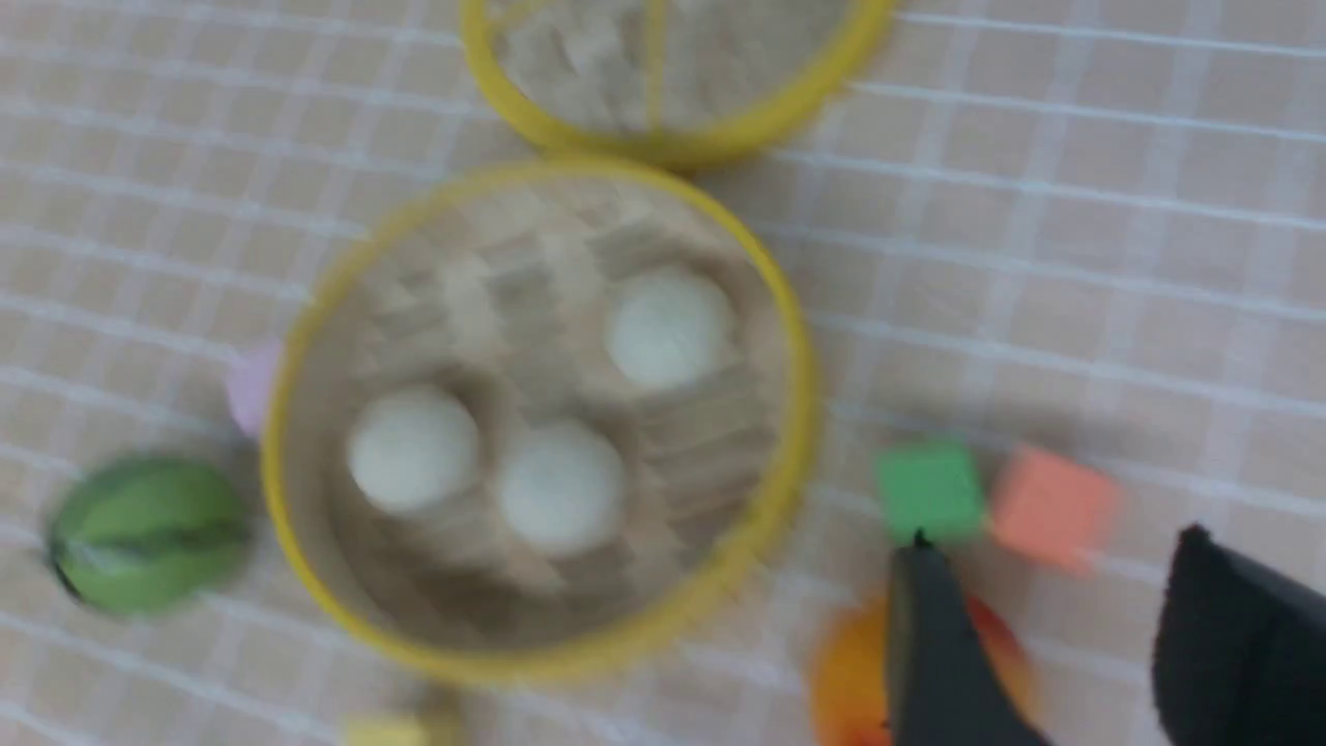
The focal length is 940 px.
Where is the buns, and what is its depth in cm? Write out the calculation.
Pixel: (667, 325)
Opposite edges: (608, 327), (732, 327)
Size in pixels = 732 − 608 = 124 px
True size ≈ 5.2 cm
Depth = focal length × true size ÷ size in pixels = 940 × 5.2 ÷ 124 = 39.4 cm
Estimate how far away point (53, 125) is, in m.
0.566
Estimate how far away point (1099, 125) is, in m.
0.390
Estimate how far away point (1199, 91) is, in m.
0.382
